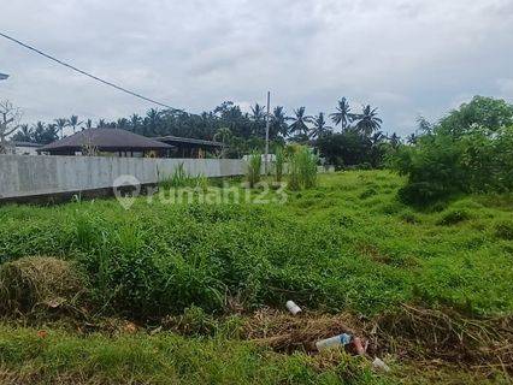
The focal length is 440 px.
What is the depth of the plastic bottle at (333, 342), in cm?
268.6
